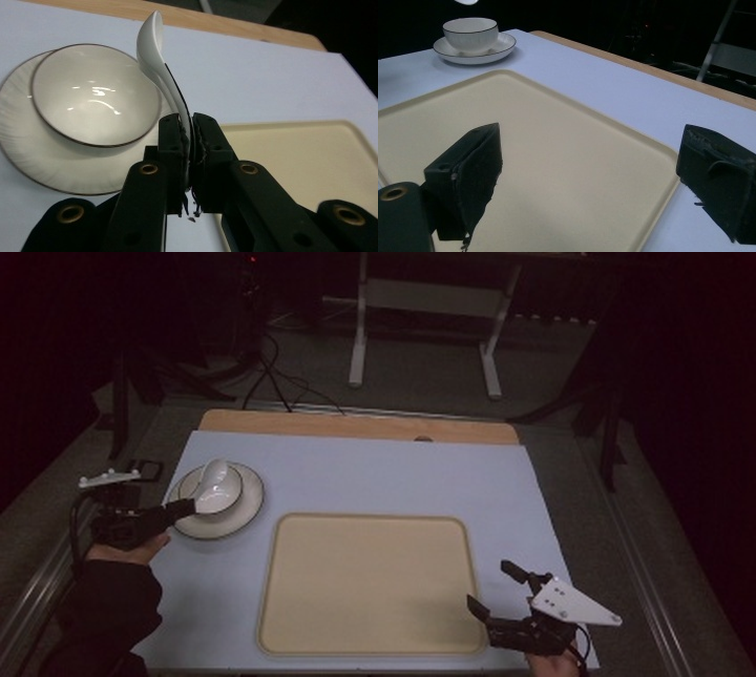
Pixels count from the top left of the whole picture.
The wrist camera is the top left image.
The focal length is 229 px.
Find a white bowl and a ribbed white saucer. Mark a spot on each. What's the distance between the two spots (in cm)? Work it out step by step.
White bowl: at (94, 94), depth ≈ 25.7 cm
Ribbed white saucer: at (20, 139), depth ≈ 21.7 cm
Gap across the image ≈ 7.5 cm
Depth gap = 25.7 - 21.7 = 4.0 cm
Distance = sqrt(gap across the image^2 + depth gap^2) = sqrt(7.5^2 + 4.0^2) = 8.5 cm
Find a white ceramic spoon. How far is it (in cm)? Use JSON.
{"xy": [160, 63], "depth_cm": 11.2}
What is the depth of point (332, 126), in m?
0.429
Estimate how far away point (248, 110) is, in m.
0.373
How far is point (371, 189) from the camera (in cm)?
37.8
